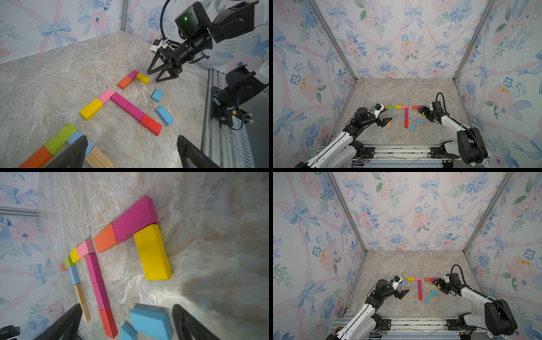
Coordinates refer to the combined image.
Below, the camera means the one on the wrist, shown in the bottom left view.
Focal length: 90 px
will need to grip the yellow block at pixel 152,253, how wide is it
3.1 cm wide.
